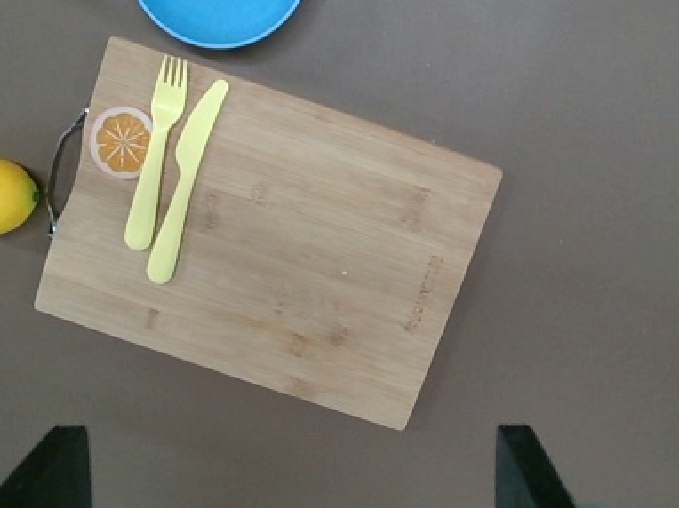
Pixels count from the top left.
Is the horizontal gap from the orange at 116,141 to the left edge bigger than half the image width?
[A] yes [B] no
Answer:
B
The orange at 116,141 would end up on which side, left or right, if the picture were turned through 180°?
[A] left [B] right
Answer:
B
